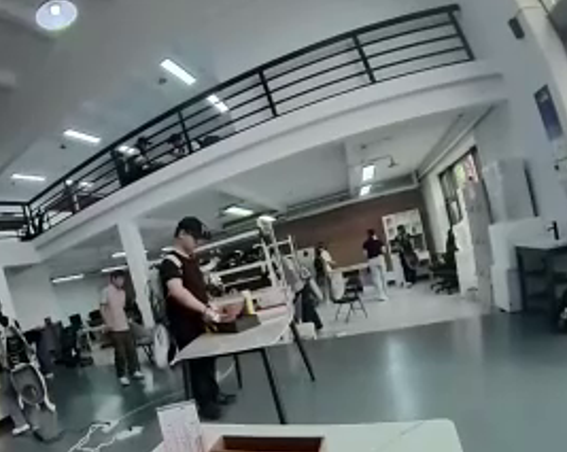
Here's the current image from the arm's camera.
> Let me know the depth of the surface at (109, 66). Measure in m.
5.27 metres
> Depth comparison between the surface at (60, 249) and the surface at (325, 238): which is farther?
The surface at (325, 238)
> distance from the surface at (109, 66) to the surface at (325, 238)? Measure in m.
5.40 metres
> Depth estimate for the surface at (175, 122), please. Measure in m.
5.12 metres
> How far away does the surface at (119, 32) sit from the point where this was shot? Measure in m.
4.79 metres
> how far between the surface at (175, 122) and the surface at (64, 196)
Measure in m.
2.67 metres
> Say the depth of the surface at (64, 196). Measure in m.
5.46 metres
